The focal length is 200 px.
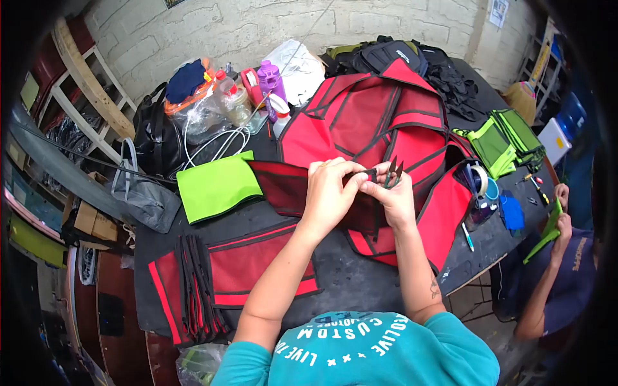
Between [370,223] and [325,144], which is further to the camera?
[325,144]

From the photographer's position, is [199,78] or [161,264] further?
[199,78]

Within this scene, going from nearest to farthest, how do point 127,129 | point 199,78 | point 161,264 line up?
point 161,264
point 199,78
point 127,129

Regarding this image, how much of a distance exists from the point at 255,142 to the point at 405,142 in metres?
0.486

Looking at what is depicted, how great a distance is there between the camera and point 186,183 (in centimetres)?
51.9

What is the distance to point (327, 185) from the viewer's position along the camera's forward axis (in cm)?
26.1

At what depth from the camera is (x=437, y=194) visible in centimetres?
38.9

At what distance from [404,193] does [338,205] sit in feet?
0.387

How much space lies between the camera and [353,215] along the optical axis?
456 mm

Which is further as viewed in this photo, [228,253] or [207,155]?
[207,155]

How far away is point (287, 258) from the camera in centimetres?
27.2

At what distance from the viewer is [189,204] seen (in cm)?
50.8

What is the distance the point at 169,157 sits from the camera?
1.794ft

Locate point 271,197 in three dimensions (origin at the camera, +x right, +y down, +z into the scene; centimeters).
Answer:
(-8.0, 1.3, 47.5)

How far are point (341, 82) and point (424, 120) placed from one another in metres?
0.293

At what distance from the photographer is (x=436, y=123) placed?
400 millimetres

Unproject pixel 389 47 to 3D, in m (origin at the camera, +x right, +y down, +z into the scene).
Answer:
(0.304, -0.521, 0.525)

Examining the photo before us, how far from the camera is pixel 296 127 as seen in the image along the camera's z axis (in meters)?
0.526

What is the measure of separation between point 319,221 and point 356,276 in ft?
0.879

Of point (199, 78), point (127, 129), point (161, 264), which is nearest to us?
point (161, 264)

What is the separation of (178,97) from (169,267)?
52.6 cm

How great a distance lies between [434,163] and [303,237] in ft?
1.142

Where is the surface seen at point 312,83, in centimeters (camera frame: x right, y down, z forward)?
(3.0, -41.7, 67.7)
